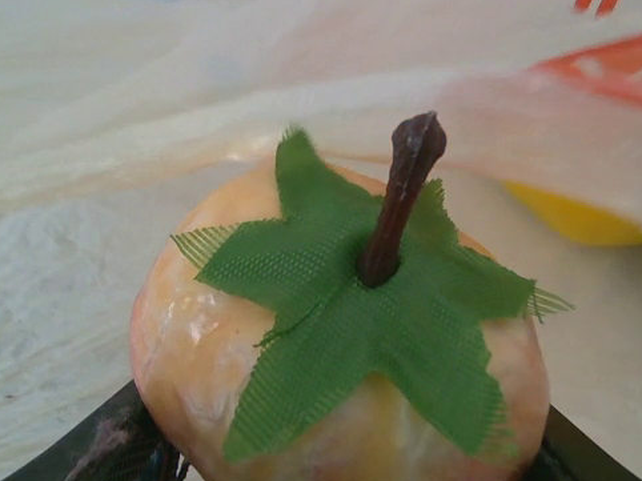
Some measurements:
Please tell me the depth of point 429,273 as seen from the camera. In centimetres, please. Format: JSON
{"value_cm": 7.7}
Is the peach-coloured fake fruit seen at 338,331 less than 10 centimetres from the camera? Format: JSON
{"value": true}
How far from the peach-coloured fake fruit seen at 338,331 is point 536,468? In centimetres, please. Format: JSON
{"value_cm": 3.4}
